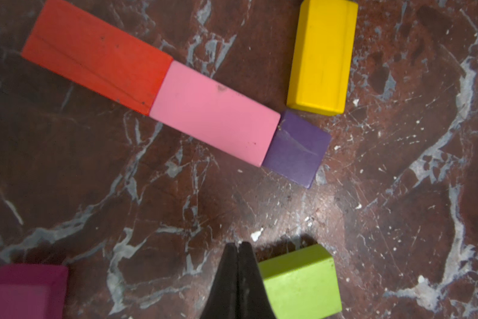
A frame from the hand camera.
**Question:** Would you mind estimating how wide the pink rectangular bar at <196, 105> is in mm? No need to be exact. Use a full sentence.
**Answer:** The pink rectangular bar at <196, 105> is roughly 28 millimetres across.

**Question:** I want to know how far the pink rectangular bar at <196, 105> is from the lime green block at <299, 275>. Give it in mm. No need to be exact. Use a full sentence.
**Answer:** The straight-line distance between the pink rectangular bar at <196, 105> and the lime green block at <299, 275> is 99 millimetres.

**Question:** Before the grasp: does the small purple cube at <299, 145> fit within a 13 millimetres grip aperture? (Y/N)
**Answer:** N.

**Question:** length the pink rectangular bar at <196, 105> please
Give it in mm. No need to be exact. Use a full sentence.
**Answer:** From one end to the other, the pink rectangular bar at <196, 105> is roughly 60 millimetres.

